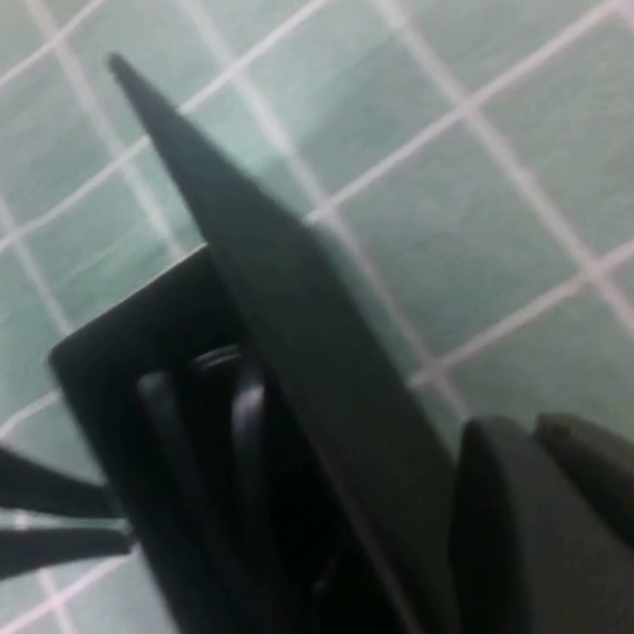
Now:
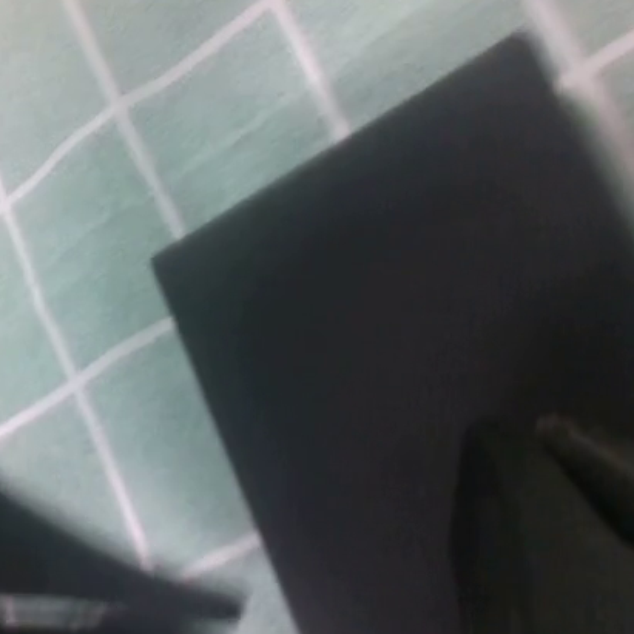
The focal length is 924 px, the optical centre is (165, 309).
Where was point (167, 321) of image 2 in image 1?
[54, 393]
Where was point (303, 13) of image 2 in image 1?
[143, 170]
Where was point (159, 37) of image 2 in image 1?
[44, 186]
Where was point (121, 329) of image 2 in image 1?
[21, 399]
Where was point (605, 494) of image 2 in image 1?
on the gripper
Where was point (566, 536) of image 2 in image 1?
on the gripper
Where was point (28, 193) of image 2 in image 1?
out of view
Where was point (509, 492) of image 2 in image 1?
on the gripper
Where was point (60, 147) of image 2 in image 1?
out of view
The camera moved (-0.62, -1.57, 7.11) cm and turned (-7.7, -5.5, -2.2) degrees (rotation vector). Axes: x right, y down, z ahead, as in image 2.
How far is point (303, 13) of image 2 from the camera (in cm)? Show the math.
Same point in image 1: (143, 170)
Lens distortion: small
Without the rotation = (143, 170) rotated by (7.7, 5.5, 2.2) degrees = (241, 40)
Disparity in x = 241 - 303 = -62 px
Pixels from centre = 241 - 165 = 76 px
Depth = (focal length × move right - pixels from centre × move ahead) / disparity = (924 × (-0.62) - 76 × 7.11) / (-62) = (-572.88 - 540.36) / (-62) = -1113.24 / (-62) = 18.0 cm
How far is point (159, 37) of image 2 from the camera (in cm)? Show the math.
Same point in image 1: (44, 186)
Lens distortion: small
Without the rotation = (44, 186) rotated by (7.7, 5.5, 2.2) degrees = (139, 55)
Disparity in x = 139 - 159 = -20 px
Pixels from centre = 139 - 165 = -26 px
Depth = (focal length × move right - pixels from centre × move ahead) / disparity = (924 × (-0.62) - (-26) × 7.11) / (-20) = (-572.88 - (-184.86)) / (-20) = -388.02 / (-20) = 19.4 cm
